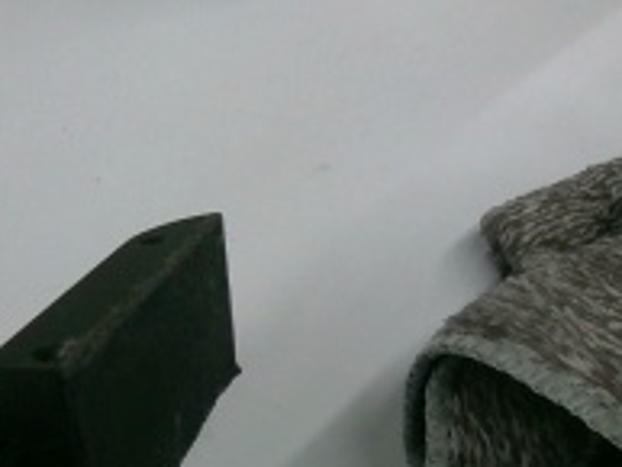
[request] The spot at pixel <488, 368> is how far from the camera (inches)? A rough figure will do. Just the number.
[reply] 5
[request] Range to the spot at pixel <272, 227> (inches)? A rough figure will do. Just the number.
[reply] 9
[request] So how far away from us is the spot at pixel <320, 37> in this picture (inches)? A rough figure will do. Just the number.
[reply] 11
